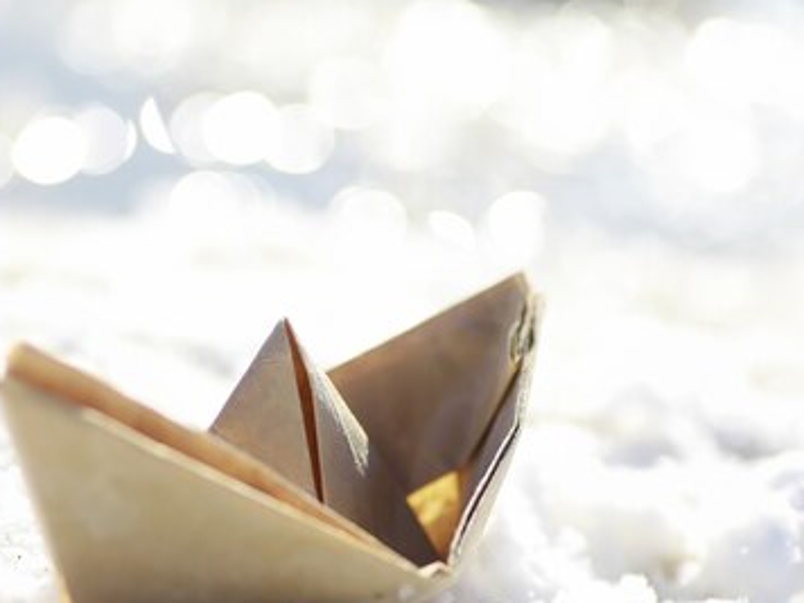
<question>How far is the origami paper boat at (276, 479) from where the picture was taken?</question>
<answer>I'd estimate 55.0 centimetres.</answer>
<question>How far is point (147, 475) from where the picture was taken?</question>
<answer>53.0 centimetres from the camera.</answer>
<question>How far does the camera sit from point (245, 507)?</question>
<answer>53.6 centimetres from the camera.</answer>
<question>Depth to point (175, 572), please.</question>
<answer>Roughly 54.3 centimetres.</answer>
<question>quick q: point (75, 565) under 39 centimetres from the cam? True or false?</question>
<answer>False</answer>
